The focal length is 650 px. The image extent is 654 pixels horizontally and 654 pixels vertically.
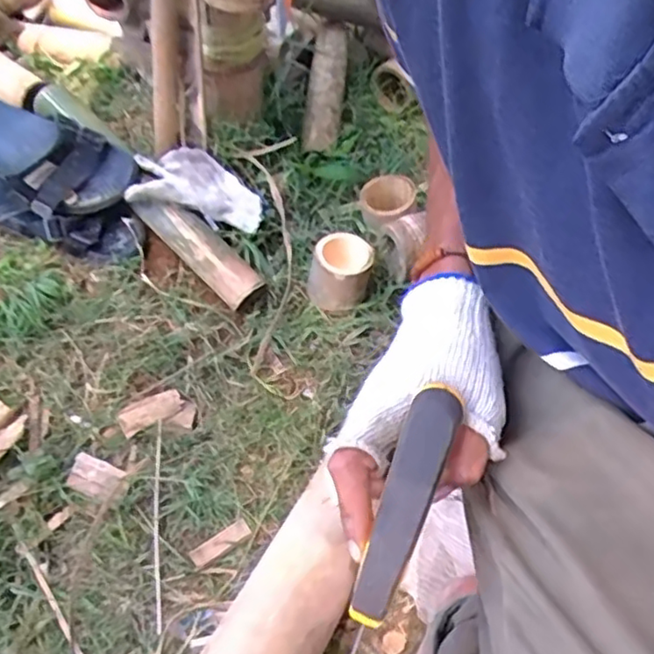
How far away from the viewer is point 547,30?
0.220 metres

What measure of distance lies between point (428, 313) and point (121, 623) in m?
0.476

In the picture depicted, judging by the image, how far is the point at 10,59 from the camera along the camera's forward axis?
1.037 m

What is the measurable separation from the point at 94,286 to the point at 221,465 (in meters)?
0.301

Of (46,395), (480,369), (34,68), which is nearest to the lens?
(480,369)

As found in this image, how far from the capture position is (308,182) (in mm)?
988

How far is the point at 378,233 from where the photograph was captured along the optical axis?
88.8 centimetres

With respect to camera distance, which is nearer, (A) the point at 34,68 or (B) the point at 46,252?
(B) the point at 46,252

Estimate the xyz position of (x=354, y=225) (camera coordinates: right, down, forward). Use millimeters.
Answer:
(42, -153, 978)

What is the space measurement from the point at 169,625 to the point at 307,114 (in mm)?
759

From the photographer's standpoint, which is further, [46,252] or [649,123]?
[46,252]

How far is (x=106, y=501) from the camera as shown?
0.694 metres

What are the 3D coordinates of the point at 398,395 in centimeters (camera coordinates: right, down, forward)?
(4.0, 3.8, 35.9)

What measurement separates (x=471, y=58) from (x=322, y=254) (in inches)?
22.14

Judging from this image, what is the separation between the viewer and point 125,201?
2.763 feet

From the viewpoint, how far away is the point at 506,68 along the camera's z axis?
0.249m

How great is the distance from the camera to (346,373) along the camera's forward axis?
815 millimetres

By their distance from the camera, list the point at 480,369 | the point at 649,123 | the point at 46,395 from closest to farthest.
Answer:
the point at 649,123
the point at 480,369
the point at 46,395

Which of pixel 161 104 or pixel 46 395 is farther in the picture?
pixel 161 104

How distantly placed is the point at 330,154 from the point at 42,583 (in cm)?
69.9

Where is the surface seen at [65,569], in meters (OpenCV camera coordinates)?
(-0.274, 0.254, 0.679)

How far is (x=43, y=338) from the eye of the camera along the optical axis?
78.5 cm

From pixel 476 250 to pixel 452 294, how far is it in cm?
6.7
